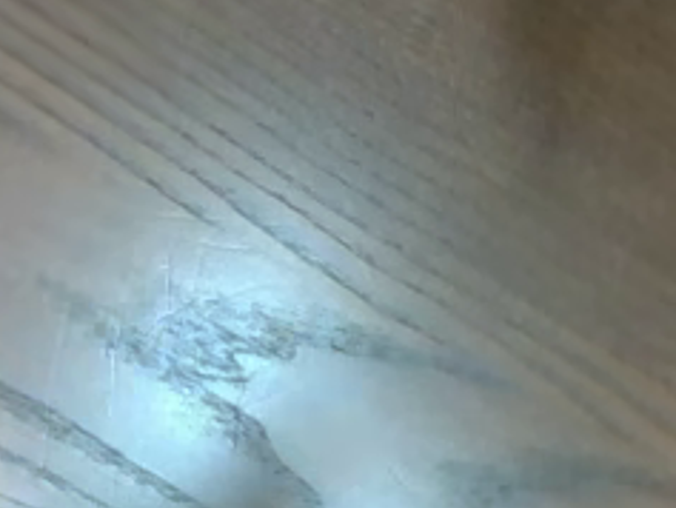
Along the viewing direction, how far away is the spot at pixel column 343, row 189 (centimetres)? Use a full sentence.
The range from the camera to the spot at pixel column 343, row 189 is 26.1 centimetres.
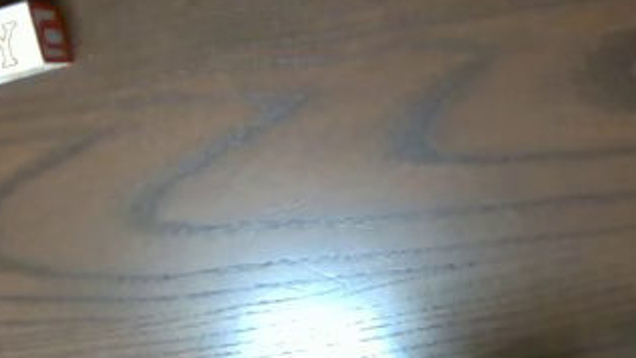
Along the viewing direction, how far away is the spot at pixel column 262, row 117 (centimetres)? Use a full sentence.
The range from the camera to the spot at pixel column 262, row 117 is 31.8 centimetres.
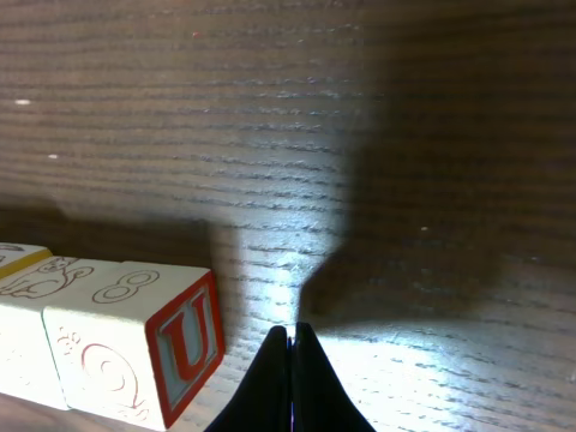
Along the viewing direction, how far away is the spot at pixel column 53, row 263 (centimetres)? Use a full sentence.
The range from the camera to the spot at pixel column 53, row 263 is 11.6 centimetres.
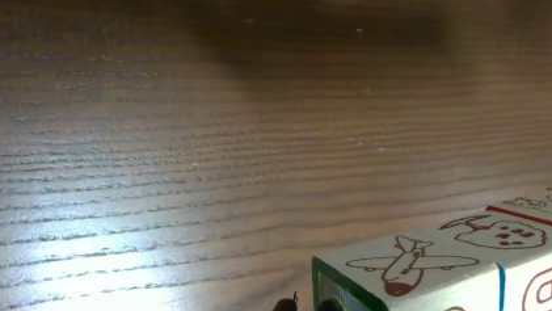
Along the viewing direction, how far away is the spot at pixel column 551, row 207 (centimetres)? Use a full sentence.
The range from the camera to the spot at pixel column 551, row 207 is 11.8 centimetres.
